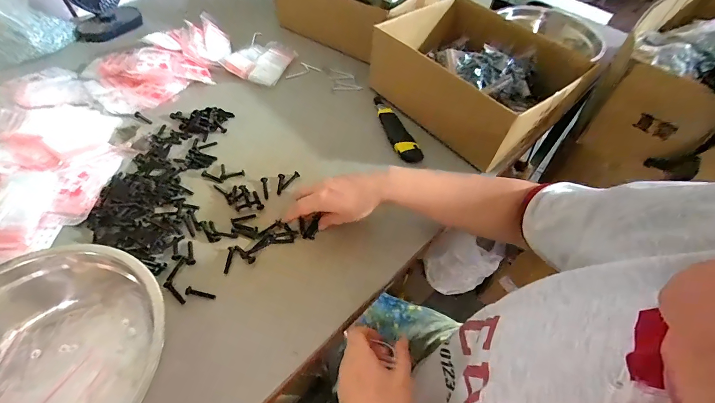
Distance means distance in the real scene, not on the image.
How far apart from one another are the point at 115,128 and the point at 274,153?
11.49 inches

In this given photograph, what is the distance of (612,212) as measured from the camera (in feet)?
0.932

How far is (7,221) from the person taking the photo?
1.543 ft

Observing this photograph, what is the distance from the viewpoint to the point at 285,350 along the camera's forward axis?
1.534ft

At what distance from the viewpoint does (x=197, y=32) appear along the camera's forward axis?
28.85 inches

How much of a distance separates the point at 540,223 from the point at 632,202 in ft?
0.335

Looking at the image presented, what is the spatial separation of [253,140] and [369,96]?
0.246m

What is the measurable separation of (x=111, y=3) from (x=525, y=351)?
3.471ft

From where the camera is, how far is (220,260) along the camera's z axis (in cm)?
46.7

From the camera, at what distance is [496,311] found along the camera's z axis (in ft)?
1.131

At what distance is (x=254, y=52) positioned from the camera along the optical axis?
74.9 cm

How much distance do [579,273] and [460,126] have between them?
0.336 m

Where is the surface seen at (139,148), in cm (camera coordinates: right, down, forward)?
(-37.2, -9.1, 57.5)

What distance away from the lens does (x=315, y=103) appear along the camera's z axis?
681 mm

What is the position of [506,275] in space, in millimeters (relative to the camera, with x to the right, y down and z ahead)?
(473, 233, 1071)

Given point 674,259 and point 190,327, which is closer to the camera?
point 674,259

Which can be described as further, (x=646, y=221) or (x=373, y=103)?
(x=373, y=103)

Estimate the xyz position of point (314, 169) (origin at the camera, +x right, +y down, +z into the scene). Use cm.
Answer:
(-7.2, -5.4, 56.4)

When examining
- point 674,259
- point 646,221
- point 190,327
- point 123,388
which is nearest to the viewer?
point 674,259

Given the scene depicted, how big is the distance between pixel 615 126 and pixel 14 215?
3.078 feet

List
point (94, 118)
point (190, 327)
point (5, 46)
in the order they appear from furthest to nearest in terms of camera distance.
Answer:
point (5, 46) → point (94, 118) → point (190, 327)

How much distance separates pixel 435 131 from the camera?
1.988 ft

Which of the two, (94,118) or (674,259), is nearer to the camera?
(674,259)
